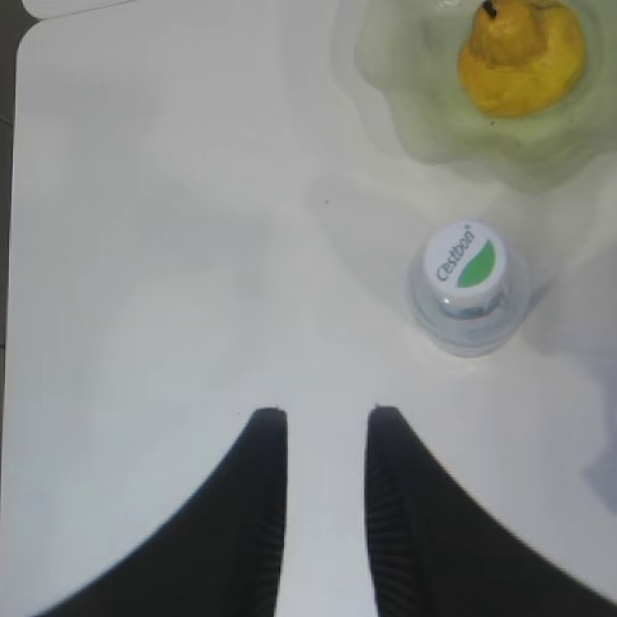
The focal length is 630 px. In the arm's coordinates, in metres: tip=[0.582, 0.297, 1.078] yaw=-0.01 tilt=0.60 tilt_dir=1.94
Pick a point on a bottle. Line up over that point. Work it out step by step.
Bottle: at (468, 283)
Where the gripper would land: (431, 424)
Offset right in the picture ≈ 0.027 m
Offset up in the picture ≈ 0.057 m
Picture right, in the arm's axes = (cos(yaw), sin(yaw)) = (cos(-0.01), sin(-0.01)) = (1.000, -0.010)
Picture up, in the arm's axes = (-sin(yaw), cos(yaw)) = (0.010, 1.000)
Move = offset right × picture right + offset up × picture up = 0.027 × (1.000, -0.010) + 0.057 × (0.010, 1.000) = (0.028, 0.057) m
New position = tip + move = (0.582, 0.297) + (0.028, 0.057) = (0.610, 0.354) m
Length of the move = √(0.028² + 0.057²) = 0.064 m
Lined up before the move (within 0.02 m)? 0.064 ≥ 0.02, so no
